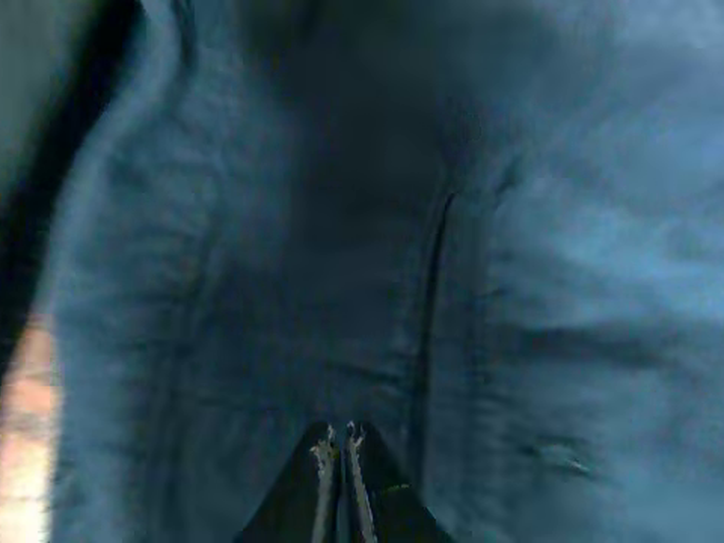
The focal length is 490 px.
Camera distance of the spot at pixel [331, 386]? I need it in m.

0.15 m

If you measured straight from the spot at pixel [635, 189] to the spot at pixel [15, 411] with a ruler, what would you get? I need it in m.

0.21 m

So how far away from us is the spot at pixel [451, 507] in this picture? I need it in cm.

15 cm

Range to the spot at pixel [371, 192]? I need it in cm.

16 cm

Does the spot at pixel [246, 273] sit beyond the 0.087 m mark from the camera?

yes

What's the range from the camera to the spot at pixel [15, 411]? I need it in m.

0.13 m

